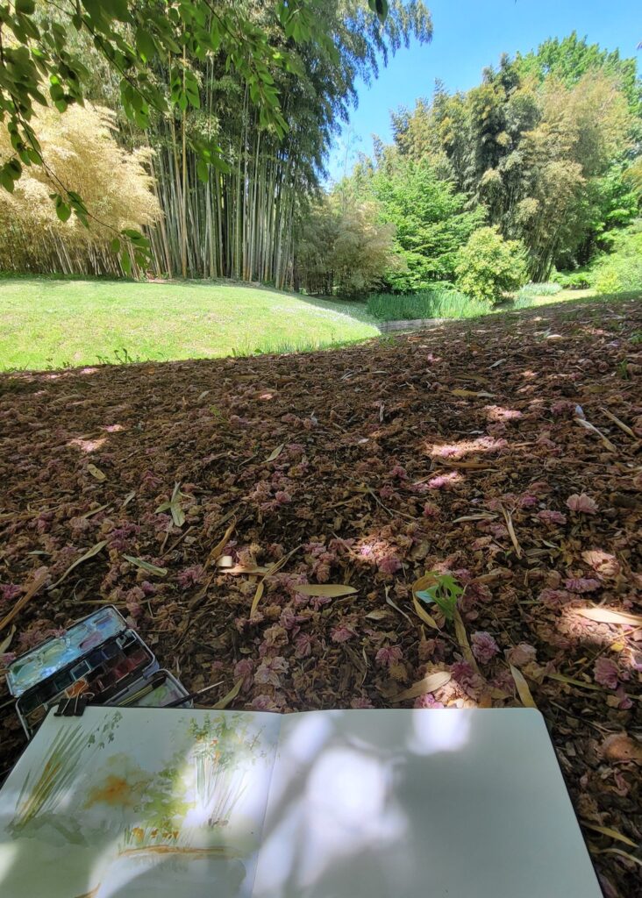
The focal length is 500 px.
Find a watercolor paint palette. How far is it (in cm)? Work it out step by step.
Location: (89, 669)
Edge pixels: (7, 681), (156, 660)
Apparent span = √((156 − 7)² + (681 − 660)²) = 150 px
Actual span ≈ 11.5 cm
Distance from the camera = focal length × actual span / apparent span = 500 × 11.5 / 150 = 38.3 cm
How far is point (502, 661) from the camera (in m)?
0.383
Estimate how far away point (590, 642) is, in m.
0.383
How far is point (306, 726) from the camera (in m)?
0.310
